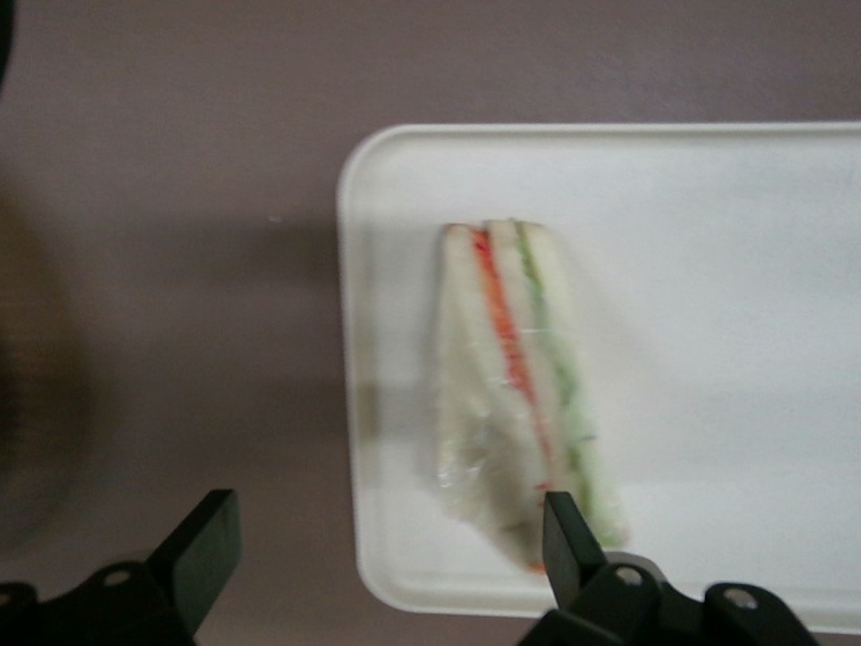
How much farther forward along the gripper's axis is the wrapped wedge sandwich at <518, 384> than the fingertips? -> 6.9 cm.
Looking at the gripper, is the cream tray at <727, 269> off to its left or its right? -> Right.
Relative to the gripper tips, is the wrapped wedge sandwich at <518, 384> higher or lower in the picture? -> Higher.
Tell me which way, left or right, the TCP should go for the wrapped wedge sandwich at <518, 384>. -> Right.
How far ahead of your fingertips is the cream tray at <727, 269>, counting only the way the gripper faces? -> 9.7 cm.
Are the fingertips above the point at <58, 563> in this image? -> Yes.
